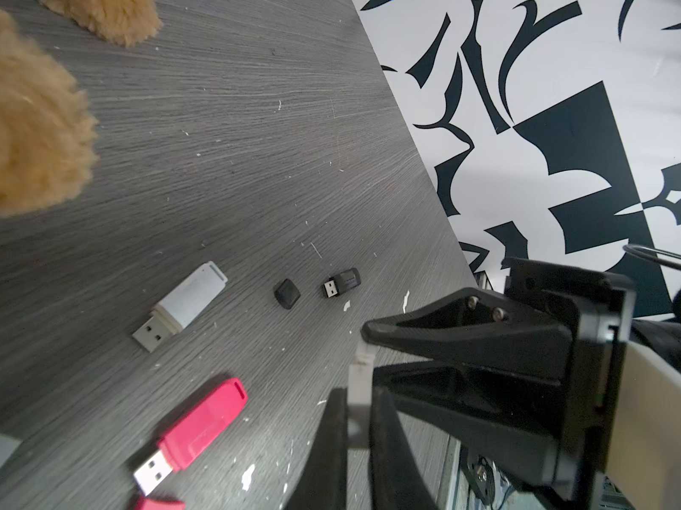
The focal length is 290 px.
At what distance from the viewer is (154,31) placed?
0.587 feet

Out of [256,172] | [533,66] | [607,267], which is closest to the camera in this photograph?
[256,172]

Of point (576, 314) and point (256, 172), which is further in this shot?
point (256, 172)

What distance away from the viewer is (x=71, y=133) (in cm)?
9.8

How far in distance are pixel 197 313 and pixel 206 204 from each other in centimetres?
6.9

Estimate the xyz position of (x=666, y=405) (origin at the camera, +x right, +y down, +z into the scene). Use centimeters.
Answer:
(10.5, 4.5, 8.7)

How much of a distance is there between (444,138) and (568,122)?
210 millimetres

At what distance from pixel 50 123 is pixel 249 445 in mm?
170

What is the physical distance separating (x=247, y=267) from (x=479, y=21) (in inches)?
22.71

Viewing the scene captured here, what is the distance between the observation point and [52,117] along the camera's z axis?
0.299 feet

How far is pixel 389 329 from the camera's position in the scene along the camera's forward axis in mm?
124

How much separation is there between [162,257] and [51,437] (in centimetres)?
8.1

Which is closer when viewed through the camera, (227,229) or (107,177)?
(107,177)

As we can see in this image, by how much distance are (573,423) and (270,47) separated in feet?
1.181

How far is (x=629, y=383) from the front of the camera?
103 mm

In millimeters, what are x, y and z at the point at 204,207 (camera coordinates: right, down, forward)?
(-89, -30, 192)

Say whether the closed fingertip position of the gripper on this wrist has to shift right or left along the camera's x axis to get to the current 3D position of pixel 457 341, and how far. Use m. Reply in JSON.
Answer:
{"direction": "right", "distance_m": 0.042}

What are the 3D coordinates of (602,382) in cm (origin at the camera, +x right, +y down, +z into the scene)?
(10.3, 4.7, 10.8)

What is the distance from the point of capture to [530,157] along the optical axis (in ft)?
1.710

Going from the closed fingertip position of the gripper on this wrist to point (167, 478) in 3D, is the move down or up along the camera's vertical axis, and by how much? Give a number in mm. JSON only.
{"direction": "down", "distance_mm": 52}

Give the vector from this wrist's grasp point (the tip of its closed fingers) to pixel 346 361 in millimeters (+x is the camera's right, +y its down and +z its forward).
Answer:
(1, 40, 156)

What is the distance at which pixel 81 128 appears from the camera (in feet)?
0.332

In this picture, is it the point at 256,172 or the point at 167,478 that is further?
the point at 256,172

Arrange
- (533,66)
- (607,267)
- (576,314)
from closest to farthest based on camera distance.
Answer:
(576,314)
(533,66)
(607,267)

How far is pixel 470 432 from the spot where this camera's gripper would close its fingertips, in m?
0.054

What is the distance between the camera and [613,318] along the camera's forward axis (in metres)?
0.107

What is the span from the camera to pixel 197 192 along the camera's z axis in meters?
0.192
